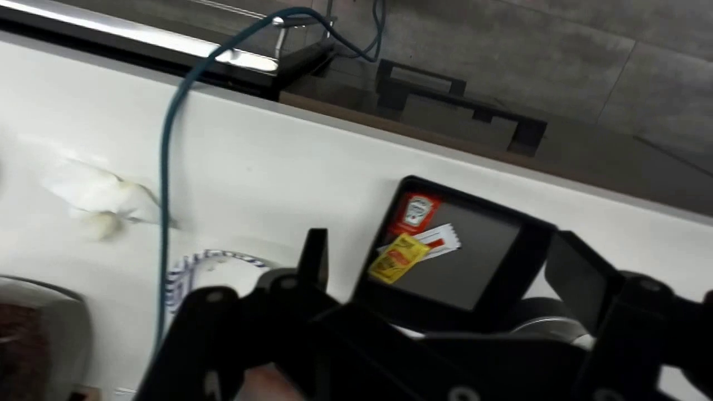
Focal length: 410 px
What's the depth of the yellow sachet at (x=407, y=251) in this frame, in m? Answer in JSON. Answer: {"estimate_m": 0.461}
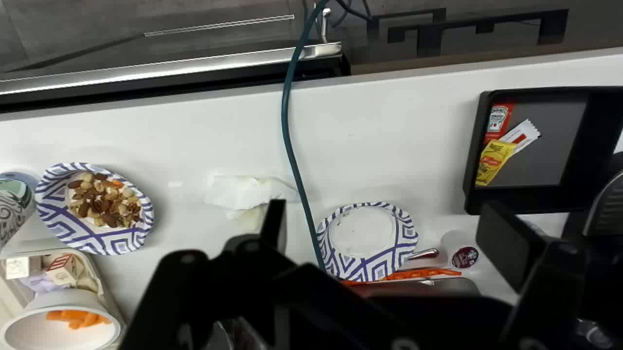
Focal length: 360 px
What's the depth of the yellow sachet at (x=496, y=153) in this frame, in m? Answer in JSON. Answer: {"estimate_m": 0.483}
